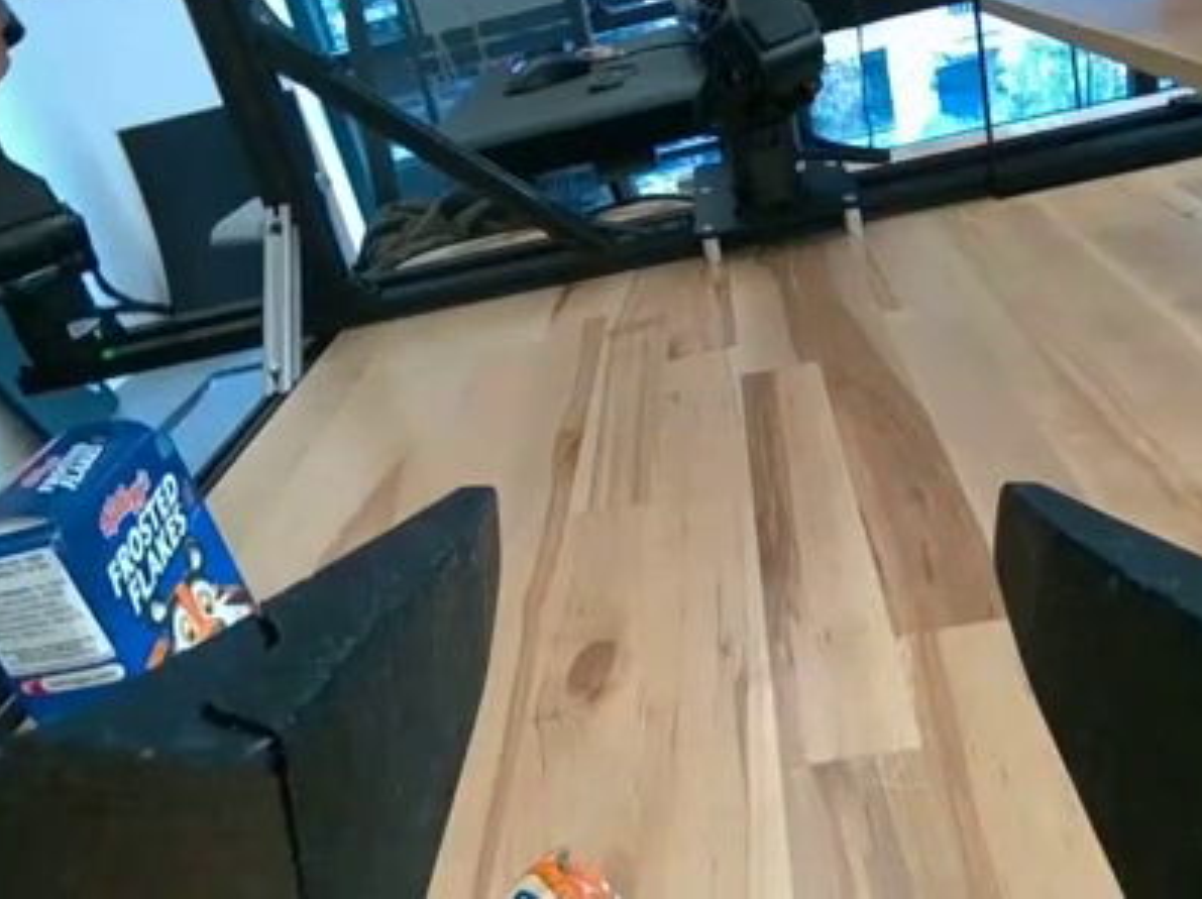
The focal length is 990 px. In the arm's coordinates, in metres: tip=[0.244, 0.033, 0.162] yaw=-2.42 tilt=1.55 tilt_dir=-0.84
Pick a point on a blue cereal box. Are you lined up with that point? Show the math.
Blue cereal box: pixel (86, 567)
Where the gripper would land, going straight down: below the image
Error right in the image ≈ -0.207 m
Error up in the image ≈ 0.155 m
Image right, in the arm's axes = (cos(yaw), sin(yaw)) = (cos(-2.42), sin(-2.42)) = (-0.751, -0.661)
Image up, in the arm's axes = (-sin(yaw), cos(yaw)) = (0.661, -0.751)
Move = error right × image right + error up × image up = -0.207 × (-0.751, -0.661) + 0.155 × (0.661, -0.751) = (0.258, 0.020) m
Goal = tip + move = (0.244, 0.033) + (0.258, 0.020) = (0.502, 0.053) m
Distance to move = √(0.258² + 0.020²) = 0.259 m
Lined up (within 0.02 m)? 0.259 ≥ 0.02, so no
